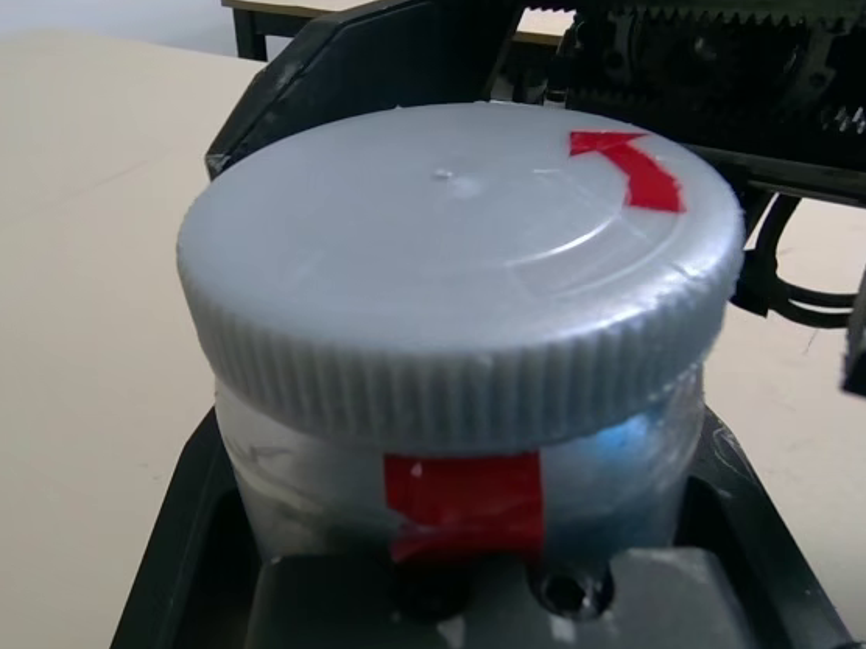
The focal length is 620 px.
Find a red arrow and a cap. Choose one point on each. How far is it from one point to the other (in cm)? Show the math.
Red arrow: pixel (654, 189), depth ≈ 6.9 cm
Cap: pixel (482, 277), depth ≈ 5.7 cm
Offset across the image ≈ 2.3 cm
Depth offset = 6.9 - 5.7 = 1.2 cm
Straight-line distance = sqrt(offset across the image^2 + depth offset^2) = sqrt(2.3^2 + 1.2^2) = 2.6 cm
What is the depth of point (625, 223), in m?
0.063
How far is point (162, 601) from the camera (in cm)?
6.8
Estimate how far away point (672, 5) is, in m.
0.112
